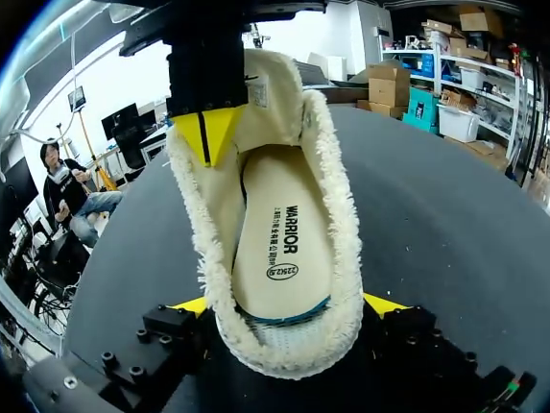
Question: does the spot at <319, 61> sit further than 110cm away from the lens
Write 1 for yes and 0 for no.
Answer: 1

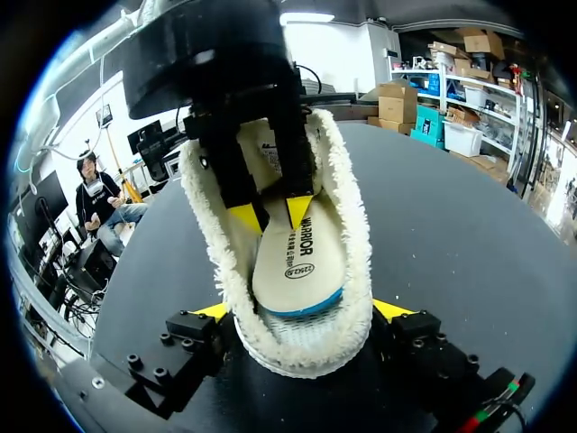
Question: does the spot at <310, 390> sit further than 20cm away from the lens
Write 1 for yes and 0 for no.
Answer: 0

